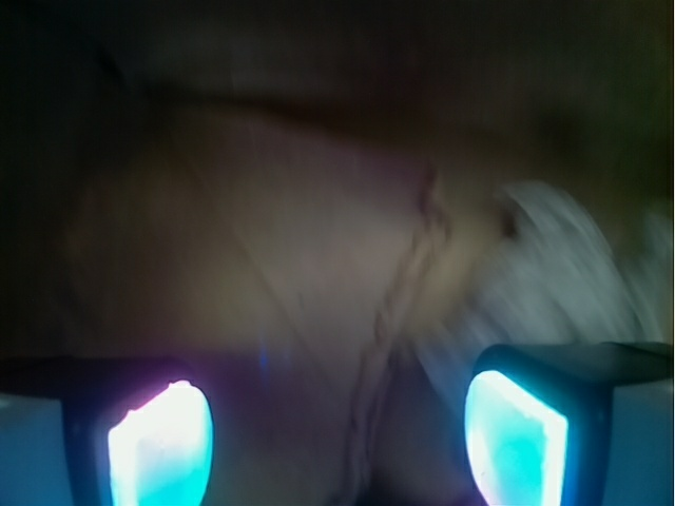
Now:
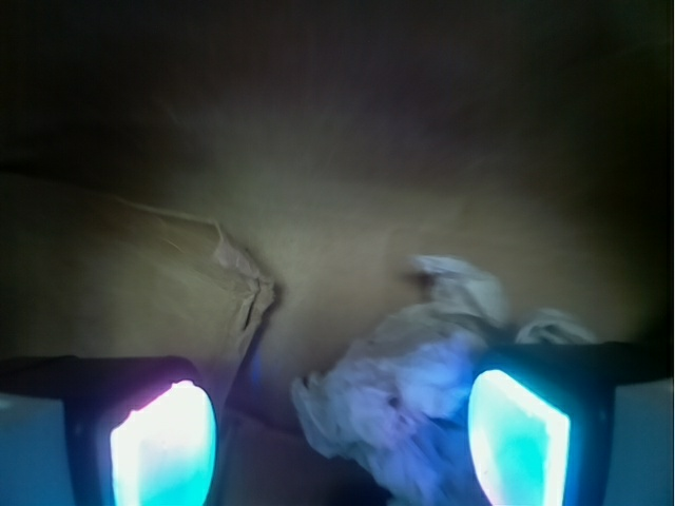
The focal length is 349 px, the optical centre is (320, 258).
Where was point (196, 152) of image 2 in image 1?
[378, 98]
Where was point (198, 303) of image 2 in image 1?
[375, 244]
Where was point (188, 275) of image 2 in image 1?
[366, 217]
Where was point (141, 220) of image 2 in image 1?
[323, 162]
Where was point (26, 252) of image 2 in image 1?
[198, 187]
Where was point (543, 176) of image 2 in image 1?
out of view
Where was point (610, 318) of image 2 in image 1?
out of view
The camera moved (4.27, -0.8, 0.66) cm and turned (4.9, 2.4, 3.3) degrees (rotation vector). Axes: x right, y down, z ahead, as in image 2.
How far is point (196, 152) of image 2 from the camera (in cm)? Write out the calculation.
In image 1: (378, 98)
Lens distortion: small
With the camera's turn undone = (378, 98) rotated by (-4.9, -2.4, -3.3) degrees = (353, 131)
Shift in x = 353 - 196 = 157 px
Pixels from centre = 353 - 320 = 33 px
Depth = (focal length * move right - pixels from centre * move ahead) / shift = (349 * 4.27 - 33 * 0.66) / 157 = (1490.23 - 21.78) / 157 = 1468.45 / 157 = 9.4 cm
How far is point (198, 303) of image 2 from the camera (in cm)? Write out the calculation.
In image 1: (375, 244)
Lens distortion: small
With the camera's turn undone = (375, 244) rotated by (-4.9, -2.4, -3.3) degrees = (360, 271)
Shift in x = 360 - 198 = 162 px
Pixels from centre = 360 - 320 = 40 px
Depth = (focal length * move right - pixels from centre * move ahead) / shift = (349 * 4.27 - 40 * 0.66) / 162 = (1490.23 - 26.4) / 162 = 1463.83 / 162 = 9.0 cm
